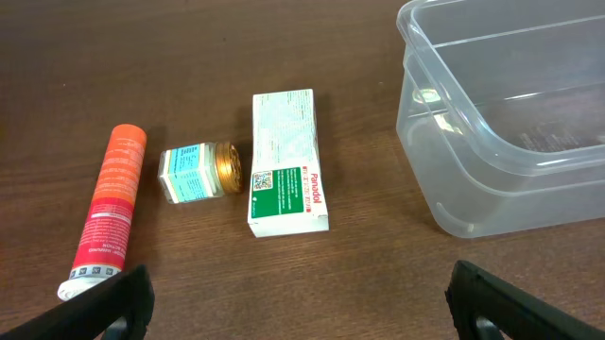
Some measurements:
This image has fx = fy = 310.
Operator: distance from camera to pixel (157, 320)? Roughly is fine. Don't use digits.
Robot: Nineteen centimetres.
Operator: Does pixel (346, 94) appear closer to the camera than pixel (521, 324) in this picture? (yes/no)
Robot: No.
Operator: How far away does pixel (515, 36) sit from the point where this was shot? Roughly is fine. Don't use digits.
Robot: Twenty-two centimetres.
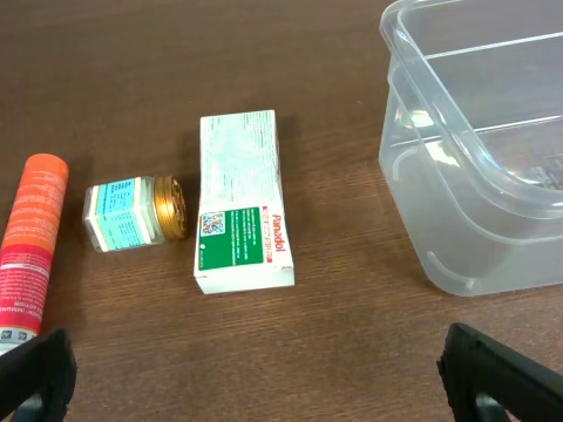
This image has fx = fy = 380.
Operator: distance from camera to pixel (102, 344)? Roughly is fine. Don't use digits.
Robot: Twenty centimetres.
Operator: Does pixel (515, 192) appear closer to the camera than pixel (229, 201) in this picture? (yes/no)
Robot: Yes.
Operator: How far away does pixel (54, 260) sit from the point where this was shot? Roughly is fine. Don't use digits.
Robot: Twenty-three centimetres.
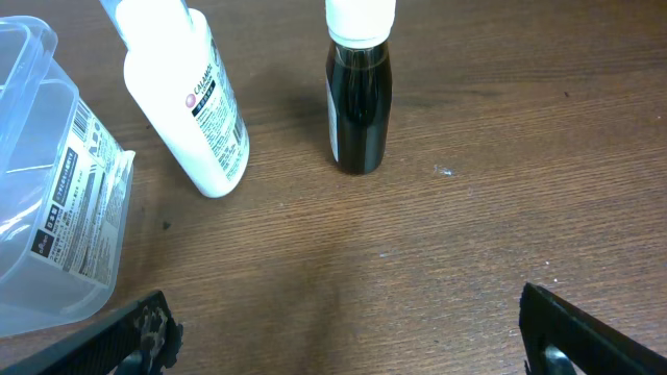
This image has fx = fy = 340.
Operator: distance from camera to pixel (126, 190)? Roughly is fine. Don't use digits.
Robot: Twenty-two centimetres.
Operator: How far away does pixel (584, 268) sit from the point where this was shot? Roughly is fine. Don't use digits.
Robot: Nineteen centimetres.
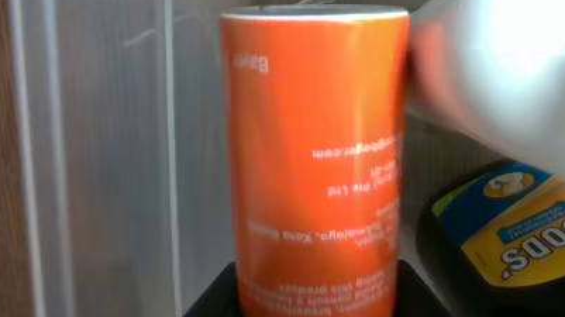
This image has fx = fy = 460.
Operator: distance from camera to pixel (188, 147)? Roughly is fine. Don't use digits.
Robot: Sixteen centimetres.
Operator: How far away does pixel (120, 264) sit from the point where this was shot? Roughly is fine. Don't use digits.
Robot: Seventeen centimetres.
